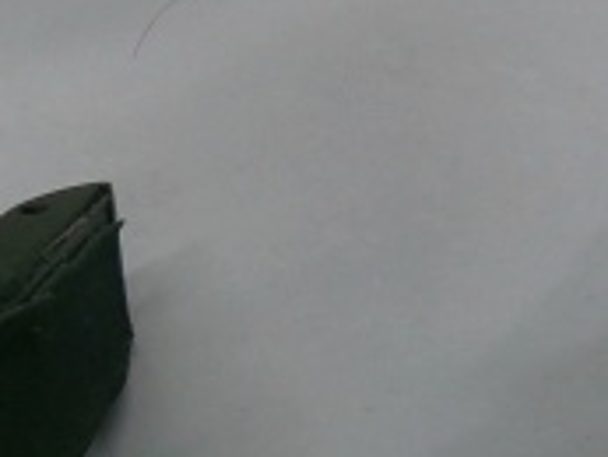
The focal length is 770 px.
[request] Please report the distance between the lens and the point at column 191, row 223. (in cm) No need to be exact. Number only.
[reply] 11
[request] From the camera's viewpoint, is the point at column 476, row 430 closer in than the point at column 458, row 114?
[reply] Yes.
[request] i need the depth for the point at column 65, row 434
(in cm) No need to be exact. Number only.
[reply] 8
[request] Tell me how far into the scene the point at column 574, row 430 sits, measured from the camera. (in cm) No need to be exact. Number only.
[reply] 10
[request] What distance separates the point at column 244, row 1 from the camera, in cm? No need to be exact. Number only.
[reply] 13
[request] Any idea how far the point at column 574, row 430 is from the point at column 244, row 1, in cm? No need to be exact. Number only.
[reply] 9
